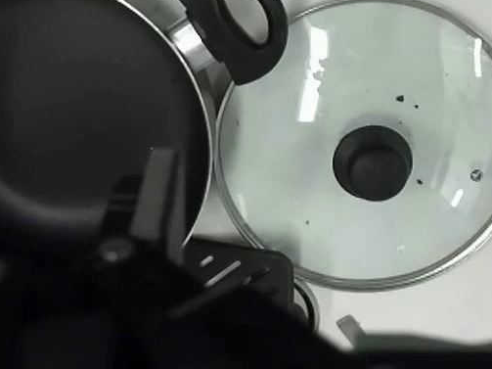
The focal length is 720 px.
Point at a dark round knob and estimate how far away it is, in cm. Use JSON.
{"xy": [373, 161], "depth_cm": 54.3}
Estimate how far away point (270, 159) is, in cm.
58.3
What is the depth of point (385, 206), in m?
0.589
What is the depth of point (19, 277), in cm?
10.7
